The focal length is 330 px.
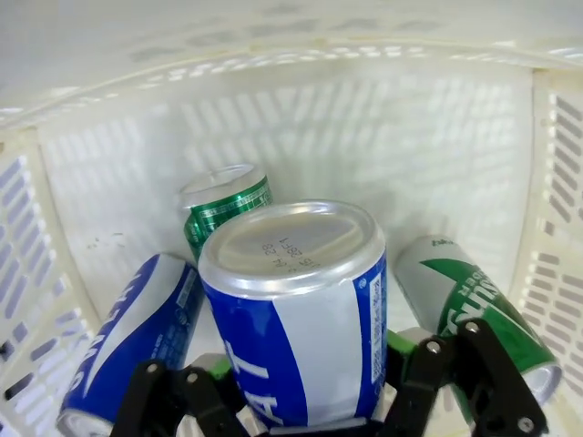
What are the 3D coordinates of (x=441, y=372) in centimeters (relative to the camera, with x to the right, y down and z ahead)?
(4.6, 4.6, 8.8)

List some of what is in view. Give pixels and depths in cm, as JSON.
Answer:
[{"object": "blue can", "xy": [293, 314], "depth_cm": 8.3}]

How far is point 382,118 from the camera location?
0.615 feet

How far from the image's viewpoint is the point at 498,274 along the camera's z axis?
234 mm

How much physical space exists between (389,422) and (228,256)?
65 mm

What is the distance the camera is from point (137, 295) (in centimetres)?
17.1

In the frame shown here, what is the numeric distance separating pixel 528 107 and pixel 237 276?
228 millimetres

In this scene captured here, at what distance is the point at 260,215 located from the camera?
119 millimetres

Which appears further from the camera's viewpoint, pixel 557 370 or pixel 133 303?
pixel 133 303

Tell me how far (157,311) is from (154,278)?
30mm

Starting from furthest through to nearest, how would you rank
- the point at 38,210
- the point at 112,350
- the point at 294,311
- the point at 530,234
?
the point at 530,234, the point at 38,210, the point at 112,350, the point at 294,311

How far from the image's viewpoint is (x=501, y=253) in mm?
226

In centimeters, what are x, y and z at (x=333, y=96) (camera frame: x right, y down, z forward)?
(2.4, -7.4, 18.2)

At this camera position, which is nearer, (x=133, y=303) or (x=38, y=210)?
(x=133, y=303)

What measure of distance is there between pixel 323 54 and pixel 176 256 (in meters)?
0.161

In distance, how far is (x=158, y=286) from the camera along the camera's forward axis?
18.1 cm

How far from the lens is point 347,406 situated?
0.096 m

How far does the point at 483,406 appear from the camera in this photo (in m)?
0.082
